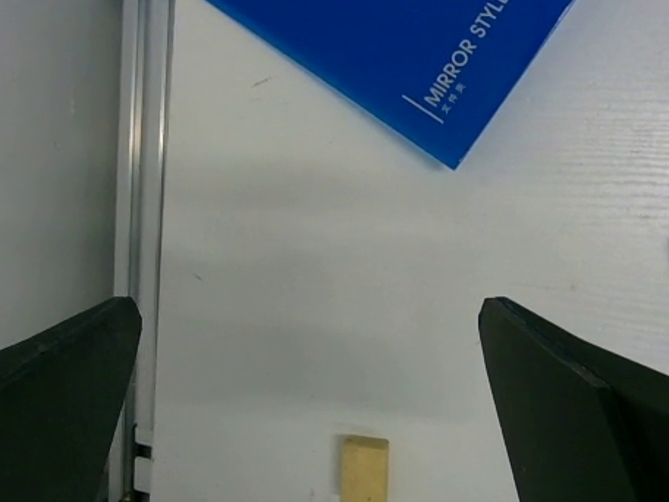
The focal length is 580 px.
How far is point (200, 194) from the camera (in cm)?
29.5
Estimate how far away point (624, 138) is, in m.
0.24
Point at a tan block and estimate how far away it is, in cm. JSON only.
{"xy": [366, 473], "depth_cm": 27.1}
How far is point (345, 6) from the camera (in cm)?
25.6
